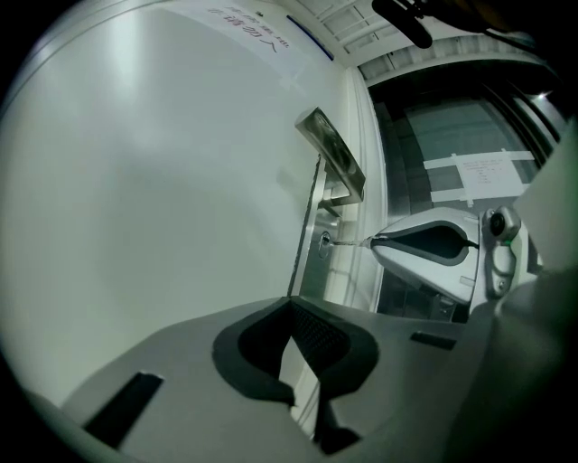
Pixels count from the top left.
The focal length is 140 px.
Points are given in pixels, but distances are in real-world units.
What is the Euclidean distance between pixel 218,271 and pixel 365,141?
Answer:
404 mm
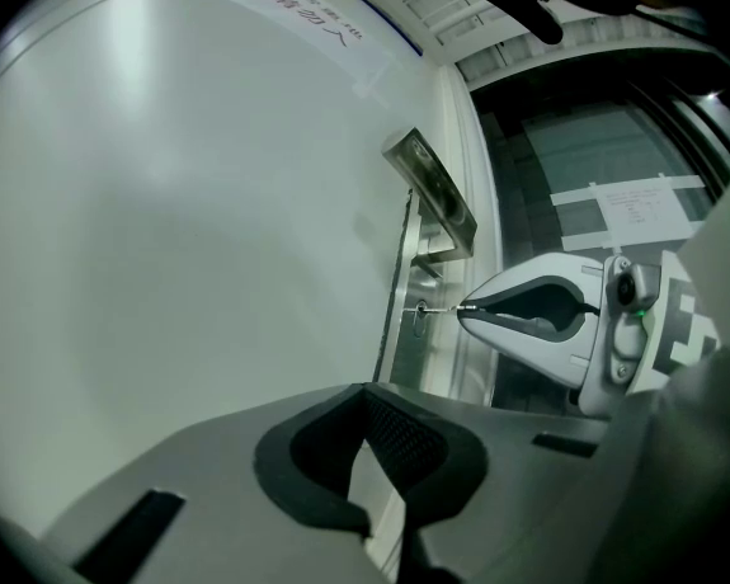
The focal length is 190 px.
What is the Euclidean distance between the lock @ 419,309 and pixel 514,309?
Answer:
83 mm
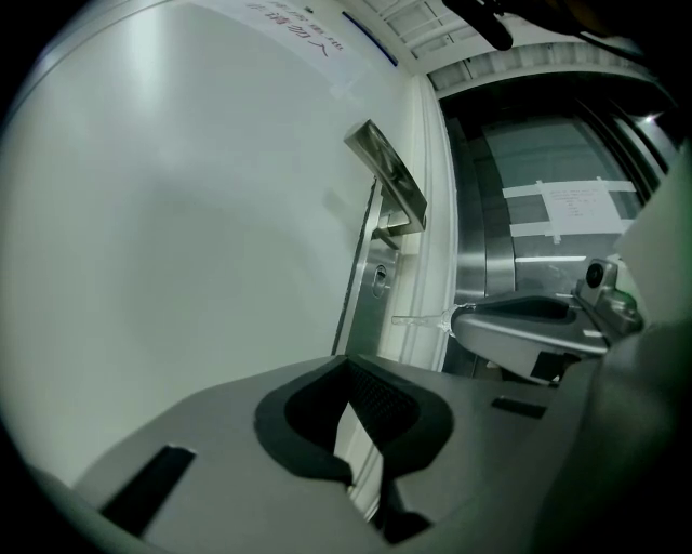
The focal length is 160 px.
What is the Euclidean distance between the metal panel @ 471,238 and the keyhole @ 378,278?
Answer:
436 mm
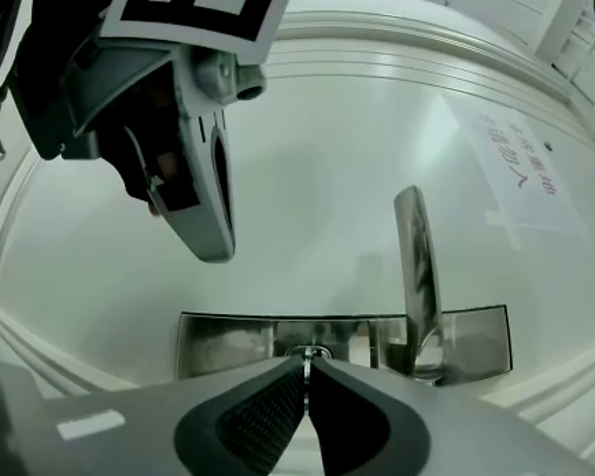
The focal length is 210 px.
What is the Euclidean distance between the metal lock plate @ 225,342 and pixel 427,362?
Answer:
161 mm
